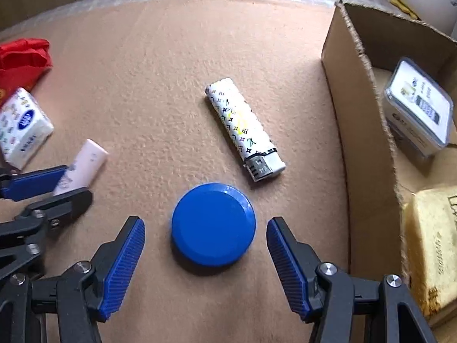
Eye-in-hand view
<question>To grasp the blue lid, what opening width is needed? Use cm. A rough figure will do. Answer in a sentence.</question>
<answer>To grasp the blue lid, the gripper must open about 5 cm.</answer>
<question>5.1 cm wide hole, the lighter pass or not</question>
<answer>yes</answer>
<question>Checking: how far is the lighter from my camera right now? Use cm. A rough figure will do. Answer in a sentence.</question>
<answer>The distance between the lens and the lighter is 16 cm.</answer>
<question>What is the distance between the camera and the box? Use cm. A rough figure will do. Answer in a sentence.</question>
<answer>Along the camera's viewing axis, the box is 13 cm out.</answer>
